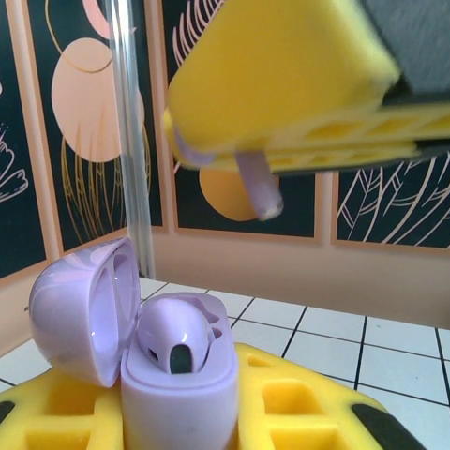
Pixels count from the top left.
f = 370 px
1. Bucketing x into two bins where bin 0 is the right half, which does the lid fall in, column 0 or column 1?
Column 1
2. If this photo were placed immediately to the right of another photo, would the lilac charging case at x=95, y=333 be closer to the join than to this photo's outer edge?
Yes
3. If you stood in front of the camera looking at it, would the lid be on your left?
No
